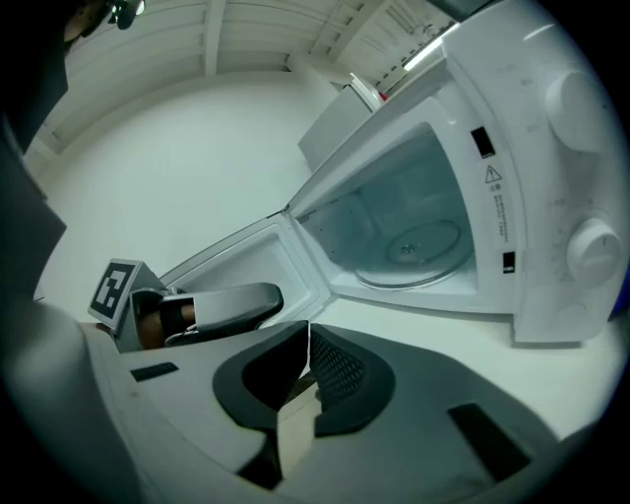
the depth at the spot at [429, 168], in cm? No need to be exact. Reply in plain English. From where the picture was taken, the spot at [429, 168] is about 26 cm away.
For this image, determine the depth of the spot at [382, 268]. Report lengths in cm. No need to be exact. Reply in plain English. Measured from the camera, the spot at [382, 268] is 29 cm away.
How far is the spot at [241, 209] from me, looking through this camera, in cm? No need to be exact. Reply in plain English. The estimated depth of the spot at [241, 209] from the camera is 75 cm.
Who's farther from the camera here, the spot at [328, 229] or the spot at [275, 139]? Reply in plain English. Given the spot at [328, 229] and the spot at [275, 139], the farther one from the lens is the spot at [275, 139].
